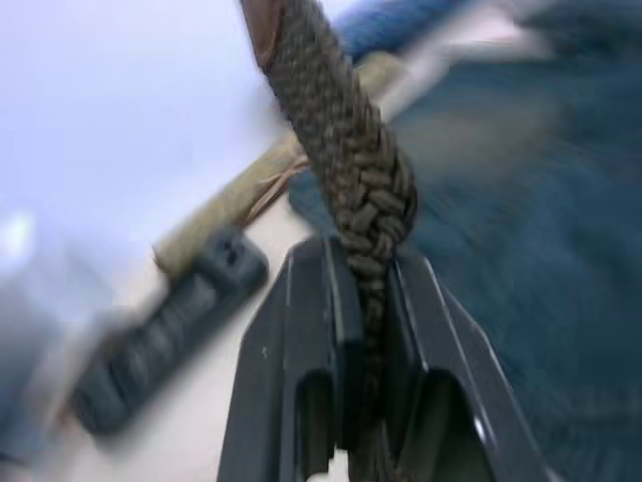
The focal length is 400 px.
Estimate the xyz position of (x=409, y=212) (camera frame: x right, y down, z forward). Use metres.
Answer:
(0.016, -0.005, 0.073)

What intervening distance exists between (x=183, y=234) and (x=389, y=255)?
16.08 inches

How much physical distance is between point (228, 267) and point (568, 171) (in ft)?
0.890

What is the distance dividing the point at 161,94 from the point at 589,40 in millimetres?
451

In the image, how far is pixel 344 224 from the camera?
0.243 feet

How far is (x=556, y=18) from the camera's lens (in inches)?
13.20

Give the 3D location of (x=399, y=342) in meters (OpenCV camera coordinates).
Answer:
(0.012, 0.017, 0.062)

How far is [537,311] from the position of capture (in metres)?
0.184

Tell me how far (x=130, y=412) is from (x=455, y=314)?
0.322 m

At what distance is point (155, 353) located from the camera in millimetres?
334

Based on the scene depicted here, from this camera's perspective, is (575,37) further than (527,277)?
Yes

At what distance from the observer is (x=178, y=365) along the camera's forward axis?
0.318 metres

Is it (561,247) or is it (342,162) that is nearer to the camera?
(342,162)

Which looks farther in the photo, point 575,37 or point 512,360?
point 575,37

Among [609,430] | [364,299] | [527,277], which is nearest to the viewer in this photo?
[364,299]

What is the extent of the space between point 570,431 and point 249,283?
245 mm

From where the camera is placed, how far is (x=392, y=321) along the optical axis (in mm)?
65

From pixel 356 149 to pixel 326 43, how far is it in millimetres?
28

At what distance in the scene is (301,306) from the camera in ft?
0.208

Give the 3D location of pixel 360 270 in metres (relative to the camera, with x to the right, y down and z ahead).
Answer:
(0.007, 0.006, 0.070)

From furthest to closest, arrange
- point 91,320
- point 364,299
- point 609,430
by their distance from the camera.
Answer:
1. point 91,320
2. point 609,430
3. point 364,299

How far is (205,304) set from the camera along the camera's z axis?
34.5 centimetres

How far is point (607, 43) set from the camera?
0.276 m
